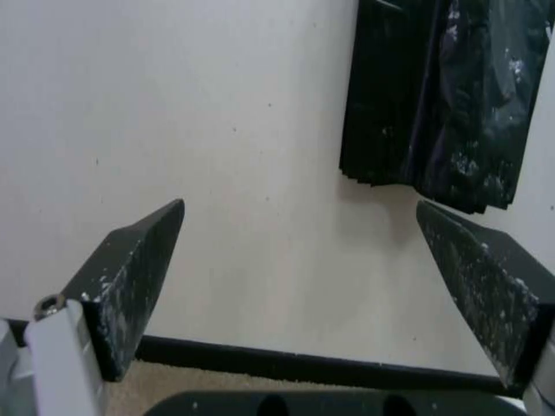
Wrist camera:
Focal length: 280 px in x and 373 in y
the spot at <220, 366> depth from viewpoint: 63.9 cm
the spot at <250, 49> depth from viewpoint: 46.7 cm
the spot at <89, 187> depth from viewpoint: 53.1 cm
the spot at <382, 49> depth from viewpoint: 42.1 cm
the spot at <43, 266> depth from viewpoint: 57.2 cm
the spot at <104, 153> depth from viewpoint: 51.4 cm
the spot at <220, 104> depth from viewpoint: 49.3 cm
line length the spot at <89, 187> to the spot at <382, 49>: 54.3 cm
